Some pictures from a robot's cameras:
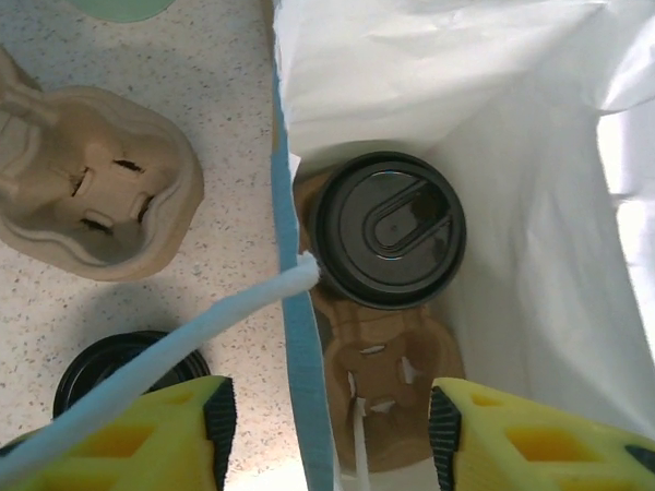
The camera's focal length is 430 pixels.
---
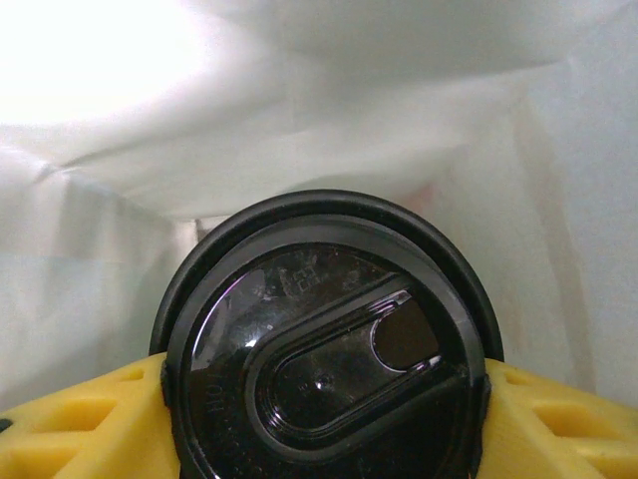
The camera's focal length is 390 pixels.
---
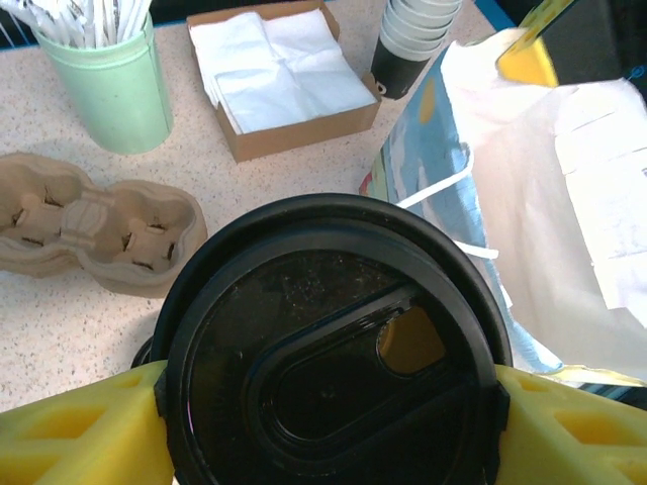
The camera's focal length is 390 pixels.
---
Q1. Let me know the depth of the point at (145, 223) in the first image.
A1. 10.2 inches

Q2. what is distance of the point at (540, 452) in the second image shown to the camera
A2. 2.4 inches

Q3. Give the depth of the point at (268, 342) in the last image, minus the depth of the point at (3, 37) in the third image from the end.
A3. -9.2 inches

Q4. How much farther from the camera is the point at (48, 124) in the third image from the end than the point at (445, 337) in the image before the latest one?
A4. 6.5 inches

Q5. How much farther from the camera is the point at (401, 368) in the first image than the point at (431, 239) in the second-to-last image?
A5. 9.3 inches

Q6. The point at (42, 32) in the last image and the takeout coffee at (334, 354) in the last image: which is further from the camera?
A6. the point at (42, 32) in the last image

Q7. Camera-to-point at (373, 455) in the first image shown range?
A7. 11.9 inches

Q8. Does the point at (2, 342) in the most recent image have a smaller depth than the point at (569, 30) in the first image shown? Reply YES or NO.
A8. NO

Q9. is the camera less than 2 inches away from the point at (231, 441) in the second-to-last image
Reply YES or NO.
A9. NO

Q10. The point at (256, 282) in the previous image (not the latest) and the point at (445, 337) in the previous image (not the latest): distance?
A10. 1.7 inches

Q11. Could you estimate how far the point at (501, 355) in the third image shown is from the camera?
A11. 3.5 inches

